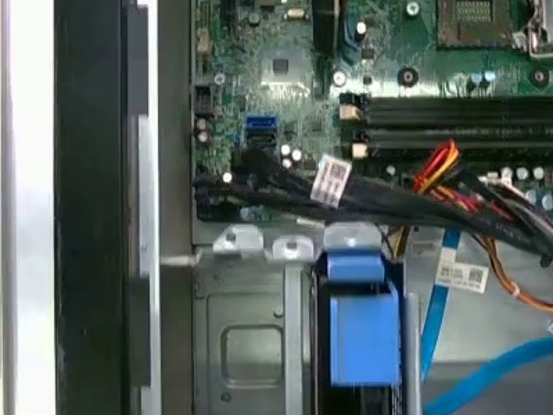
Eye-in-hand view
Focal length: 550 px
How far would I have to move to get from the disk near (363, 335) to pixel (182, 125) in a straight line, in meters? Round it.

0.17 m

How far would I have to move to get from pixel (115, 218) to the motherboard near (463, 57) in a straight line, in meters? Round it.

0.23 m

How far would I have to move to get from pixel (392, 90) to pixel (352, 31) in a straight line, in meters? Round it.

0.04 m

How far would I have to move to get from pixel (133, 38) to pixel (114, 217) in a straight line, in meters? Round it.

0.05 m

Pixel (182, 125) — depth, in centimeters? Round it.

29 cm

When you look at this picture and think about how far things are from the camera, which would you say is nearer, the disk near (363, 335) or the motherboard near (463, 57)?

The disk

